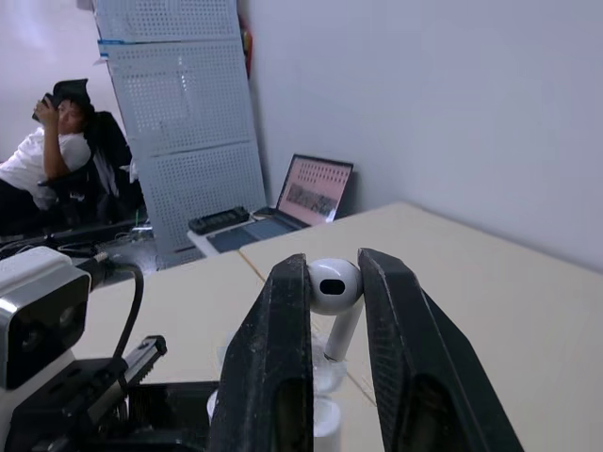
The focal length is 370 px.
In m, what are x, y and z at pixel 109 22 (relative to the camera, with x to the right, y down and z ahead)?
(-0.613, -0.654, 1.151)

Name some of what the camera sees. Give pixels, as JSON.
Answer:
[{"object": "perforated panel", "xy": [180, 94]}, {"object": "seated person", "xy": [38, 141]}]

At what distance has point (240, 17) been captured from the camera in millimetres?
1382

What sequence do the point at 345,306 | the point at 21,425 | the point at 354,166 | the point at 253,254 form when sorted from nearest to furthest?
1. the point at 345,306
2. the point at 21,425
3. the point at 253,254
4. the point at 354,166

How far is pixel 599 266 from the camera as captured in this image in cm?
52.0

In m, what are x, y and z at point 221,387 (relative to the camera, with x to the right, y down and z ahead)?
(-0.013, 0.027, 0.061)

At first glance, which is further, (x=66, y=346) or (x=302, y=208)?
(x=302, y=208)

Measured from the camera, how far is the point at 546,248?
584mm

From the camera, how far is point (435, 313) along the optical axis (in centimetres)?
7.0

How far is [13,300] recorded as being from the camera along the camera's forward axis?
0.133 metres

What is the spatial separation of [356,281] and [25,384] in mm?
143

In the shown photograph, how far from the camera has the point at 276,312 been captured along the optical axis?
0.070m

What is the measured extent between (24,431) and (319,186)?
0.912m

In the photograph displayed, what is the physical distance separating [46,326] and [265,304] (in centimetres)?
12.3

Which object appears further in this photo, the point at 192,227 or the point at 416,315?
the point at 192,227

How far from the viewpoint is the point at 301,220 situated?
1074mm

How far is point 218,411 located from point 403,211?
2.517 ft

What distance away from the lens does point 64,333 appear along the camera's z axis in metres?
0.156
